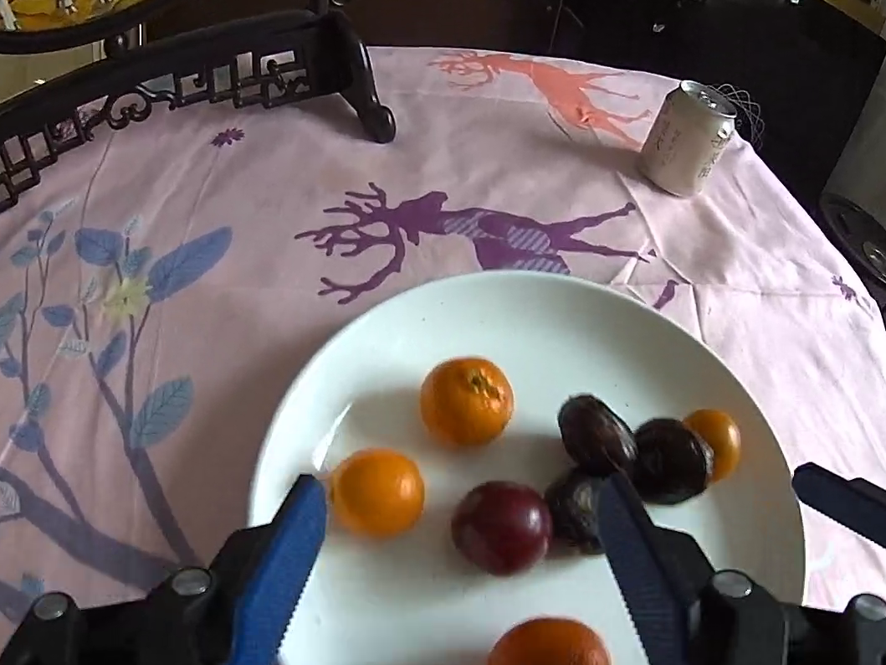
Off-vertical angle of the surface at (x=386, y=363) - 52 deg
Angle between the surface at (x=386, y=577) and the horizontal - 5 deg
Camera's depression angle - 53 deg
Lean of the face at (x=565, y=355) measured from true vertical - 67 deg
